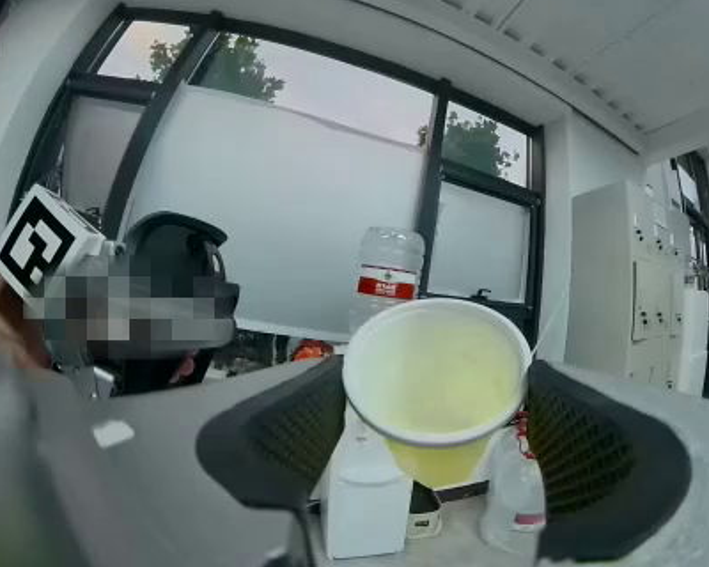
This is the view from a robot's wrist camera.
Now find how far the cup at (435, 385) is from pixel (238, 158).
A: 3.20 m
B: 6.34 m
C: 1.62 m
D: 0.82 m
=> C
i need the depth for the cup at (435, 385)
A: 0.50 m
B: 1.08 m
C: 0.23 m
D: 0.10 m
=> D
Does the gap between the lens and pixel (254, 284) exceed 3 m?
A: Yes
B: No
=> B
